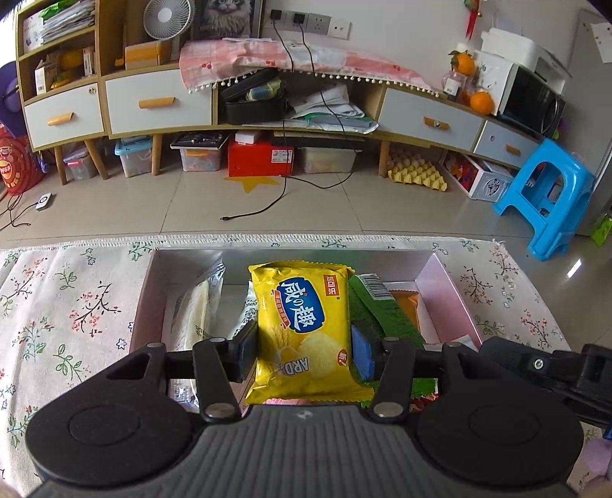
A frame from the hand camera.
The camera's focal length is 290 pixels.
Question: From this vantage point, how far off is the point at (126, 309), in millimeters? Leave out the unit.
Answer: 205

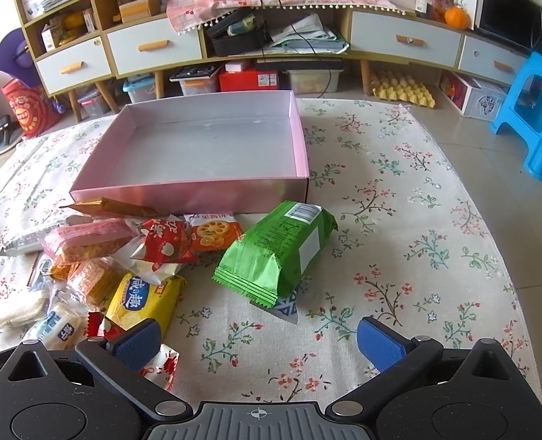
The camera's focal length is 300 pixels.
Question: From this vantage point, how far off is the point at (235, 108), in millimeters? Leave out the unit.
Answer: 416

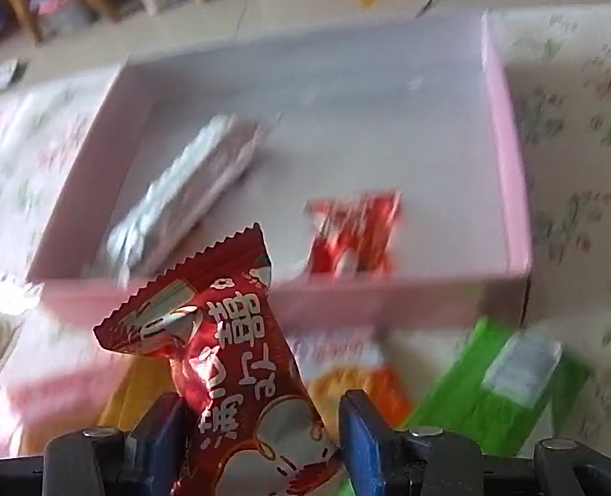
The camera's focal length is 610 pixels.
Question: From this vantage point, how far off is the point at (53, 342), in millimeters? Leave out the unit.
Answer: 331

